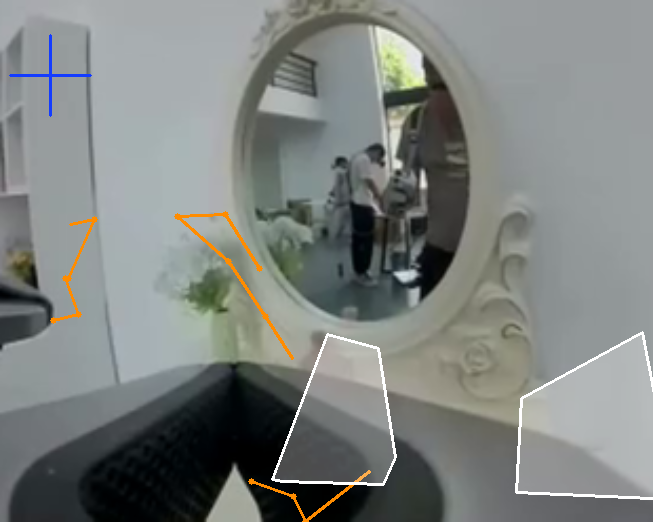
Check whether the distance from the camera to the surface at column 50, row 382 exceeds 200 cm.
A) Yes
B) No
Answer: B
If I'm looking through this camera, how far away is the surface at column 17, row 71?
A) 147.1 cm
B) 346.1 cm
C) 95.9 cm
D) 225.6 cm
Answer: C
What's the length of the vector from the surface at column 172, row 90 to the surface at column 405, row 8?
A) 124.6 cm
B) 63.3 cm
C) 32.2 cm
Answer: B
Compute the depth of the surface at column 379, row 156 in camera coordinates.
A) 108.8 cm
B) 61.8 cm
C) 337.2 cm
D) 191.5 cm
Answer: B
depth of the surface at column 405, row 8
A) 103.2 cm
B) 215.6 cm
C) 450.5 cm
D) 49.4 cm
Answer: D
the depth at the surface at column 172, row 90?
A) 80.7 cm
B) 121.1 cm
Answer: A
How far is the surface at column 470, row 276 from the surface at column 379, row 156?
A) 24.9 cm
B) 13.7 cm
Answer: A
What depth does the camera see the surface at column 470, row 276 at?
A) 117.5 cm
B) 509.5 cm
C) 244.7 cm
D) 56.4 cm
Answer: D
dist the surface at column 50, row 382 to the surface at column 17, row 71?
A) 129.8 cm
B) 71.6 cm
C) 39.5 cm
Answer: A
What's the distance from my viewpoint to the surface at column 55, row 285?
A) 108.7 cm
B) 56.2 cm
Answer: A
